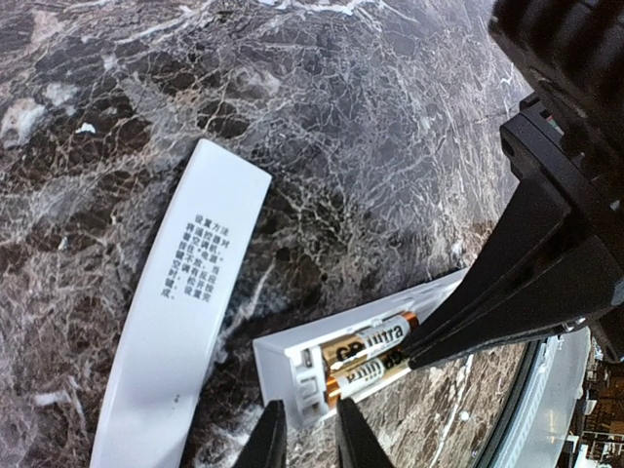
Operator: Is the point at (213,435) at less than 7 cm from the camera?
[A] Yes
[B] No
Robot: [B]
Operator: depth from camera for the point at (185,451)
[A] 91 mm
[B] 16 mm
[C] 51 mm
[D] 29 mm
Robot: [A]
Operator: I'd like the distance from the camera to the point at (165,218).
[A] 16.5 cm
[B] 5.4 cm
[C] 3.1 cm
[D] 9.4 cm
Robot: [D]
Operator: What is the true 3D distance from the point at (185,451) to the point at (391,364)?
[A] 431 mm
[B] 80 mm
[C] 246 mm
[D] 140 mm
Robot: [B]
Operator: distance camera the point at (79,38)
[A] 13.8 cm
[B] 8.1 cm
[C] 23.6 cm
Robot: [B]
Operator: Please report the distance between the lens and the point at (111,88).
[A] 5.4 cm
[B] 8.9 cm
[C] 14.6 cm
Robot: [B]
